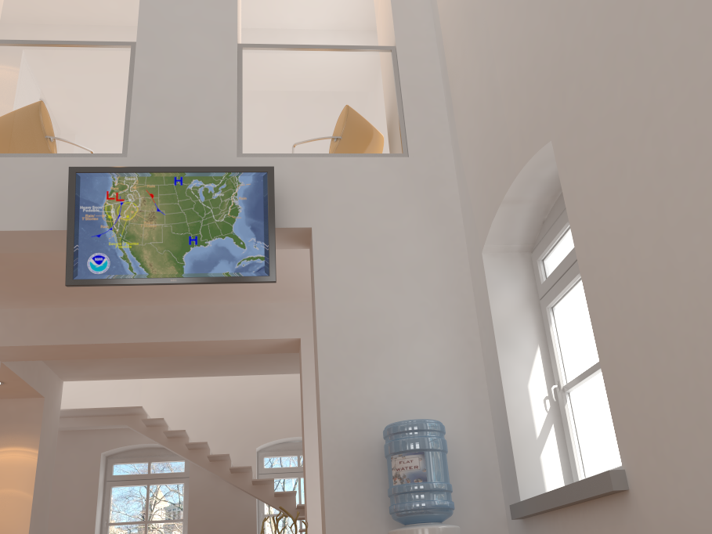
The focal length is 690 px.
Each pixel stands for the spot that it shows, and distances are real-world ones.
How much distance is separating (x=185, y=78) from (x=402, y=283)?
237 centimetres

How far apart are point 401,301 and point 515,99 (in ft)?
5.14

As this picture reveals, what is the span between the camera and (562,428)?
4.25 m

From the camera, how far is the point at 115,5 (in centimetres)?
815

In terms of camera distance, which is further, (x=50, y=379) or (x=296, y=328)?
(x=50, y=379)

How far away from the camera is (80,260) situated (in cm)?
460

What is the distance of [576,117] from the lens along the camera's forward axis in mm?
3248

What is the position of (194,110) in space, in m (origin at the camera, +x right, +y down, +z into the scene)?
(-1.24, -1.20, 5.32)

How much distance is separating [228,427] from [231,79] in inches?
258

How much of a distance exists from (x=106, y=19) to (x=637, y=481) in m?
7.92

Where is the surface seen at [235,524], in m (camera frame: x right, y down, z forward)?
(-1.76, 3.75, 10.06)

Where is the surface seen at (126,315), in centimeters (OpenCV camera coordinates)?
(-237, 50, 711)

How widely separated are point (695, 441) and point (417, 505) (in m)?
1.84

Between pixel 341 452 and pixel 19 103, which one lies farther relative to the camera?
pixel 19 103

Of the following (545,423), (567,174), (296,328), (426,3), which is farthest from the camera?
(296,328)

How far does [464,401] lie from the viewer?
458cm

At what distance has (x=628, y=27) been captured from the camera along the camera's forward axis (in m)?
2.77

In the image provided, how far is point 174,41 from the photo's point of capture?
18.3 ft

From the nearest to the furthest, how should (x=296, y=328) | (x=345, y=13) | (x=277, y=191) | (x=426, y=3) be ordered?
(x=277, y=191)
(x=426, y=3)
(x=296, y=328)
(x=345, y=13)

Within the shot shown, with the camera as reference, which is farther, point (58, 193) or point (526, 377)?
point (58, 193)

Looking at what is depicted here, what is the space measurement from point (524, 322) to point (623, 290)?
1708mm

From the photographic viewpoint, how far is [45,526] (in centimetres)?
860

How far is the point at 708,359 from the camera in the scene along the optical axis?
90.5 inches
